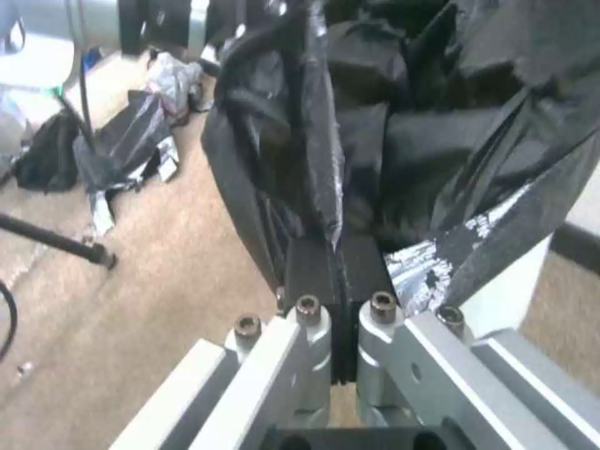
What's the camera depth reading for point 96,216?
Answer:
0.925 metres
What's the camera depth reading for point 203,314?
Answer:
0.671 metres
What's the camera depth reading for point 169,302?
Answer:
0.710 metres
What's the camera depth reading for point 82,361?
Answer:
0.684 metres
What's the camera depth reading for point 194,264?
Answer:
0.755 metres
